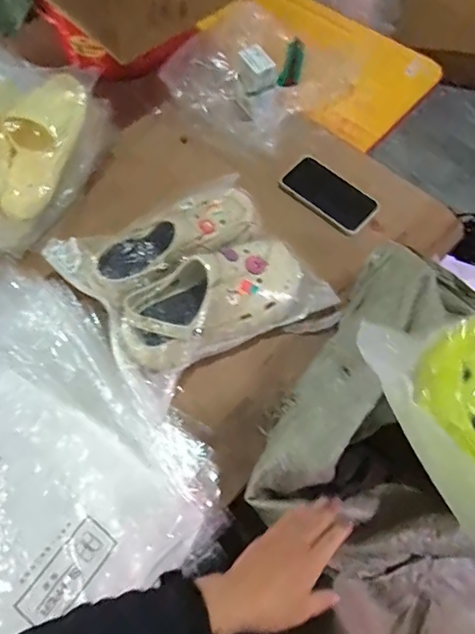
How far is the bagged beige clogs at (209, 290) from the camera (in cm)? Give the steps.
Edge pixels: (115, 362), (312, 271)
Actual size ≈ 30.8 cm
Size in the image = √((312 - 115)² + (362 - 271)²) = 217 px
Focal length ≈ 470 px
Distance = focal length × actual size / size in the image = 470 × 30.8 / 217 = 66.7 cm
